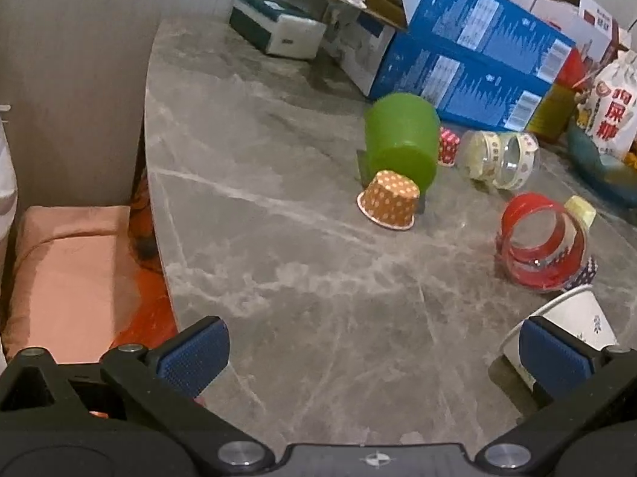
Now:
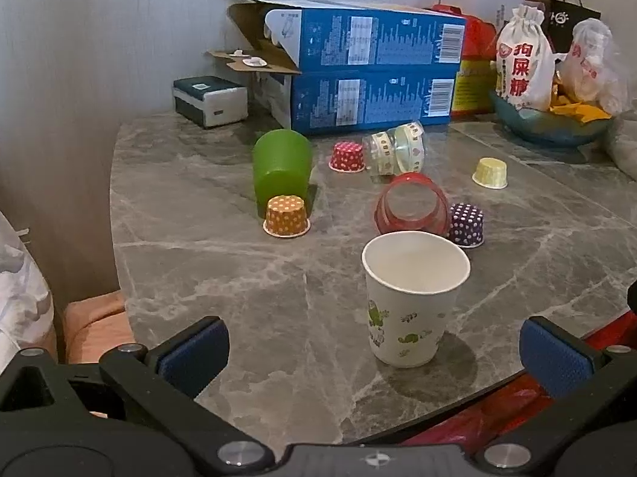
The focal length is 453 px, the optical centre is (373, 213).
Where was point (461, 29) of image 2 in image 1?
[567, 51]
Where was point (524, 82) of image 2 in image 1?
[614, 129]
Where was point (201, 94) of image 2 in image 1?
[275, 15]
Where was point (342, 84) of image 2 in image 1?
[441, 60]
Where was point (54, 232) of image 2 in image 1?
[38, 119]
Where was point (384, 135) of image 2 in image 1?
[495, 136]
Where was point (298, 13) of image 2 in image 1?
out of view
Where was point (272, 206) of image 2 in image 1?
[383, 183]
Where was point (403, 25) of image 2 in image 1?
[522, 25]
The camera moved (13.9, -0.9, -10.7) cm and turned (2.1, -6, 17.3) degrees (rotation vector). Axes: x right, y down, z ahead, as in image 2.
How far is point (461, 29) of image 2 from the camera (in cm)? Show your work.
In image 1: (567, 51)
Lens distortion: too large to triangulate
Estimated depth: about 74.7 cm
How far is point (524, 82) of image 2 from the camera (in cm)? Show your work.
In image 1: (614, 129)
Lens distortion: too large to triangulate
Estimated depth: about 71.3 cm
